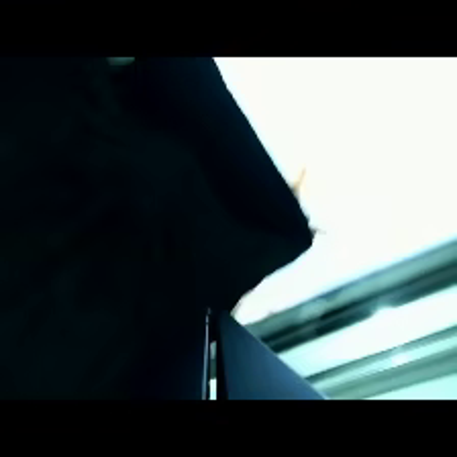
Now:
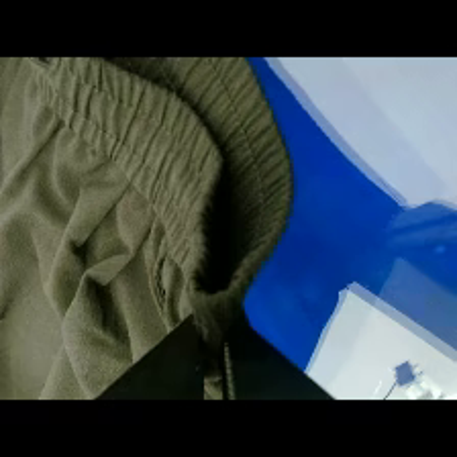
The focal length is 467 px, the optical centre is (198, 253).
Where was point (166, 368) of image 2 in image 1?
on the gripper
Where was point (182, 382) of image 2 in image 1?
on the gripper
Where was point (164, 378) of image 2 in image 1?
on the gripper
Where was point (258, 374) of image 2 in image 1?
on the gripper
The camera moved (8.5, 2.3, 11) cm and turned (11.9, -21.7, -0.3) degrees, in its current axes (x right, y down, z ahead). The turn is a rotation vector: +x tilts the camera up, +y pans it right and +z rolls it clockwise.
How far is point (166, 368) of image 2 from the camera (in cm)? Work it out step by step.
Same point in image 1: it moves with the camera, so can't triangulate
Depth by eye: about 11.6 cm
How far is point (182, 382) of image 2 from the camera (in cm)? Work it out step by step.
Same point in image 1: it moves with the camera, so can't triangulate
Depth by eye: about 11.1 cm
